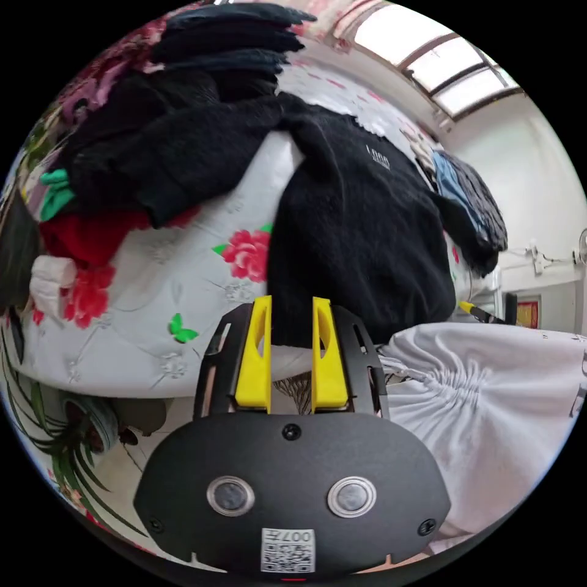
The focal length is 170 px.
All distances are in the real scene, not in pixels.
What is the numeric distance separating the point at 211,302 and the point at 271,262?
0.090 meters

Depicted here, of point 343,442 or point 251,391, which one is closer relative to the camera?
point 343,442

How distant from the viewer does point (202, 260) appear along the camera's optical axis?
189mm

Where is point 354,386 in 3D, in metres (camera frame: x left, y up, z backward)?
(-0.026, -0.037, -0.066)

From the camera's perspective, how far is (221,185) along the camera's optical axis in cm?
18.3

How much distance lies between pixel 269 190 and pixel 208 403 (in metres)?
0.273

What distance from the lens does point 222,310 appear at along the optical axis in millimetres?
188

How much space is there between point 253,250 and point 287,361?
14.9 centimetres

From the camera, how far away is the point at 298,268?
0.217 m

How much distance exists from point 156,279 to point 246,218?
5.58 inches

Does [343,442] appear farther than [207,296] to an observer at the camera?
No

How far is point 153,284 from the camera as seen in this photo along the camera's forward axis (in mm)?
164

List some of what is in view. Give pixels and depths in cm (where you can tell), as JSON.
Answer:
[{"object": "red garment", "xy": [92, 235]}, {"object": "grey knit", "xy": [471, 195]}, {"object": "flowered bed", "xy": [153, 305], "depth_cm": 16.1}, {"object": "black long sleeve", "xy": [361, 232]}, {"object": "white shirt", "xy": [489, 397]}]

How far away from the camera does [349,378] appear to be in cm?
6.9

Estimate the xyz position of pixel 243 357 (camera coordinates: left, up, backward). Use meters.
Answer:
(0.025, -0.028, -0.077)

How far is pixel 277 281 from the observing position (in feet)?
0.696

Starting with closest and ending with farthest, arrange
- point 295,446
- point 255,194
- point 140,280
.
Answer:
1. point 295,446
2. point 140,280
3. point 255,194

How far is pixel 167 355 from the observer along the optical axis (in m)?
0.160
